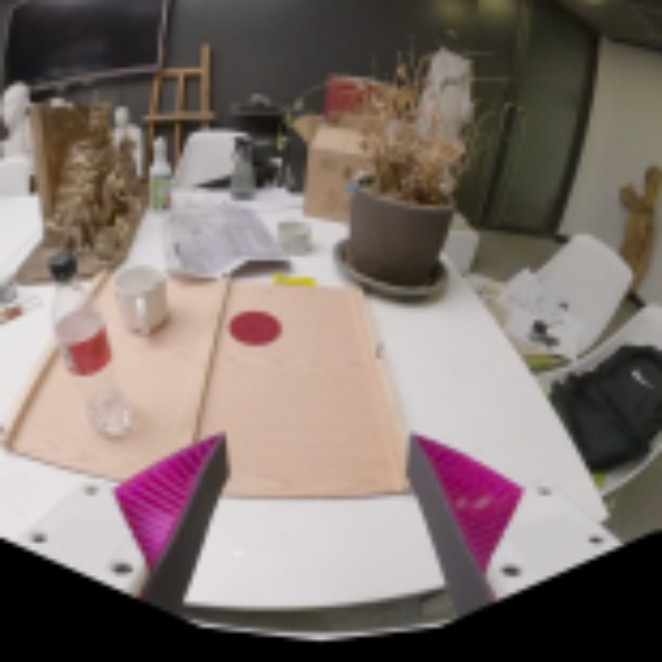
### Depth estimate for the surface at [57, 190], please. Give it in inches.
26.5

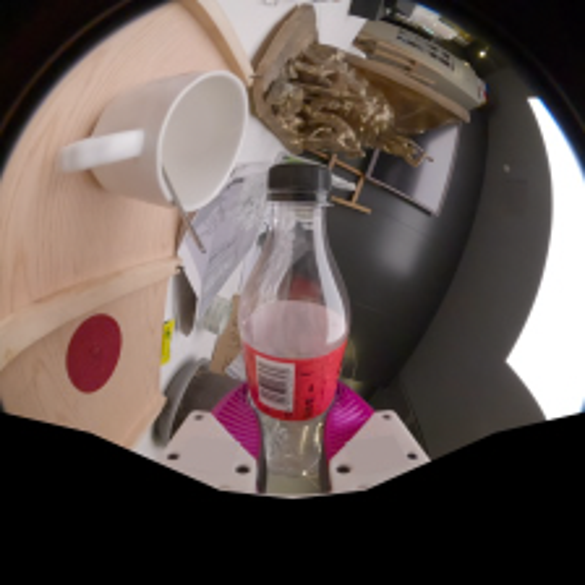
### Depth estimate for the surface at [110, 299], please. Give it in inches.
5.8

